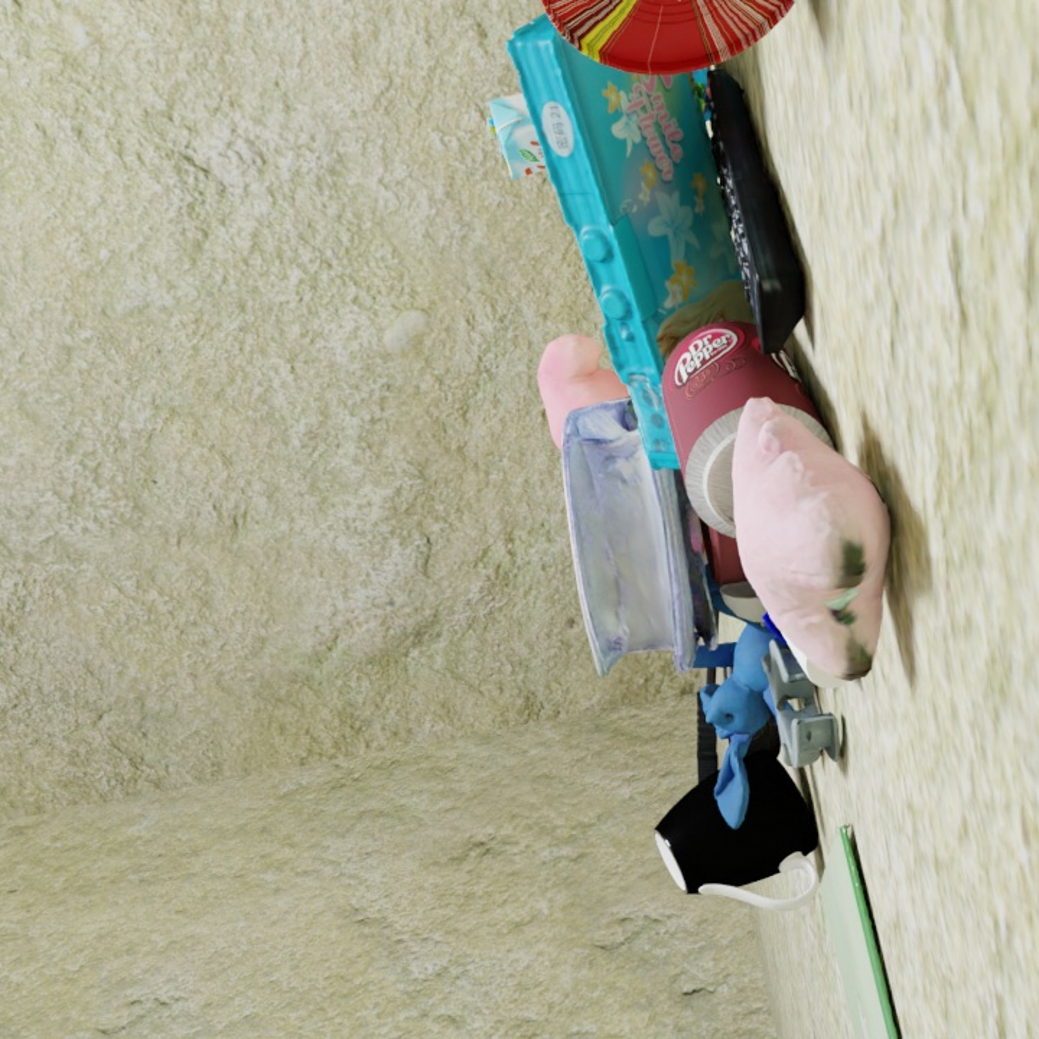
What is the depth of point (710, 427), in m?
0.555
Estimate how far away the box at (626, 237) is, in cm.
67.4
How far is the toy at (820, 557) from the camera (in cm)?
46.6
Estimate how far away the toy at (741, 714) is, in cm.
89.7
